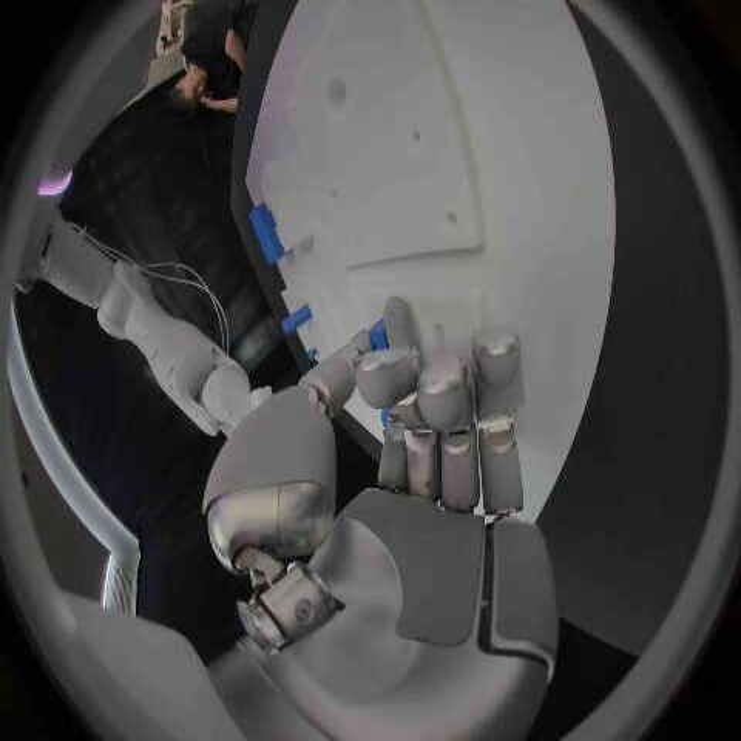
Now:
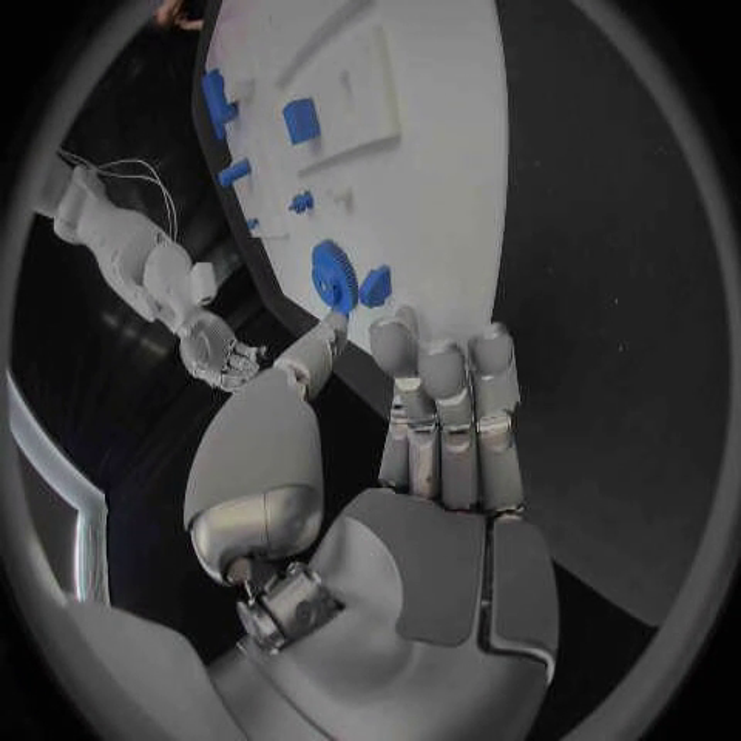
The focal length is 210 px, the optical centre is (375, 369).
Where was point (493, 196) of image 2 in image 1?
[558, 447]
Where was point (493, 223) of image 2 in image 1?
[555, 460]
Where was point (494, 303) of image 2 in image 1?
[547, 495]
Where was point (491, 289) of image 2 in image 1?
[546, 489]
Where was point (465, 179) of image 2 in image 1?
[539, 432]
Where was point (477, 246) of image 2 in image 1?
[540, 467]
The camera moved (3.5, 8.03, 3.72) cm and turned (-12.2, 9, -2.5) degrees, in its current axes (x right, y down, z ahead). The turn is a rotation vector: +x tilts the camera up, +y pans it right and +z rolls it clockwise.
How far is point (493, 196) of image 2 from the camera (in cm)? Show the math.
In image 1: (558, 447)
Lens distortion: too large to triangulate
Estimated depth ≈ 7.3 cm
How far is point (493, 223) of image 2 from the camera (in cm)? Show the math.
In image 1: (555, 460)
Lens distortion: too large to triangulate
Estimated depth ≈ 8.0 cm
